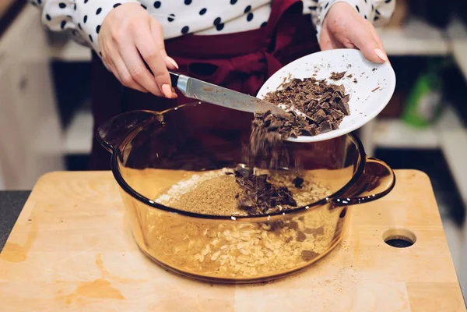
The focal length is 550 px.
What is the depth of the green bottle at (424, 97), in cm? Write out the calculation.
Edge pixels: (440, 59), (415, 126)
True size: about 22.1 cm
Size in the image = sqrt((440 - 415)^2 + (126 - 59)^2) = 72 px
Depth = focal length * true size / size in the image = 550 * 22.1 / 72 = 168.8 cm
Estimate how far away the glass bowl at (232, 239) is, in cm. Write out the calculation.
Edge pixels: (97, 131), (391, 191)
True size: about 39.7 cm
Size in the image = sqrt((391 - 97)^2 + (191 - 131)^2) = 300 px
Depth = focal length * true size / size in the image = 550 * 39.7 / 300 = 72.8 cm
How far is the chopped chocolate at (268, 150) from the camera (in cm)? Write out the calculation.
Edge pixels: (321, 79), (246, 213)
True size: about 22.0 cm
Size in the image = sqrt((321 - 246)^2 + (213 - 79)^2) = 154 px
Depth = focal length * true size / size in the image = 550 * 22.0 / 154 = 78.6 cm
